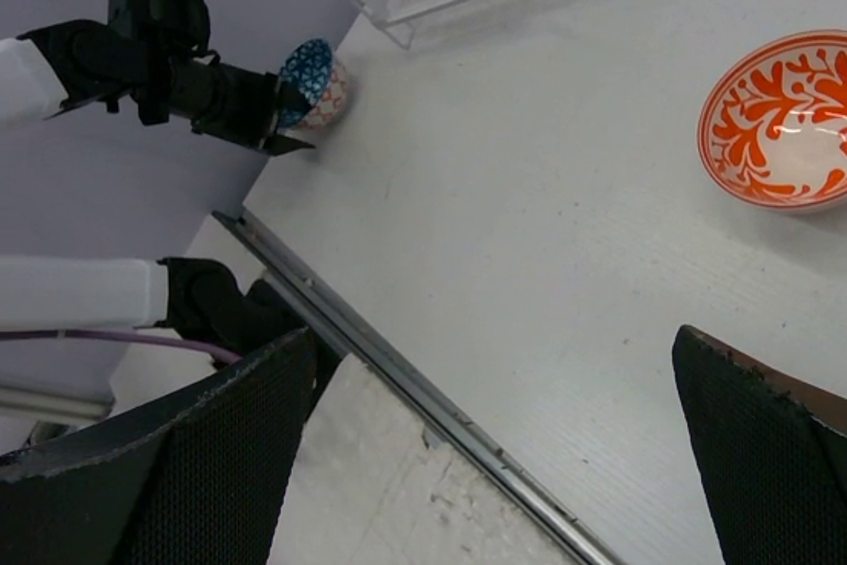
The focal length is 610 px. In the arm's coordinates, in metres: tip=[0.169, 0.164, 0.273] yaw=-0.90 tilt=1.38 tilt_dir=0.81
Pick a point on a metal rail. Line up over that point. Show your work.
Metal rail: at (442, 410)
Spot straight below the gripper: (765, 449)
Gap right in the picture ≈ -0.237 m
Gap up in the picture ≈ 0.049 m
Picture right, in the arm's axes = (cos(yaw), sin(yaw)) = (cos(-0.90), sin(-0.90)) = (0.622, -0.783)
Picture up, in the arm's axes = (-sin(yaw), cos(yaw)) = (0.783, 0.622)
Move = gap right · picture right + gap up · picture up = -0.237 · (0.622, -0.783) + 0.049 · (0.783, 0.622) = (-0.109, 0.216) m
New position = tip + move = (0.169, 0.164) + (-0.109, 0.216) = (0.060, 0.380) m
Length of the move = √((-0.109)² + 0.216²) = 0.242 m
Lined up before the move (within 0.02 m)? 0.242 ≥ 0.02, so no
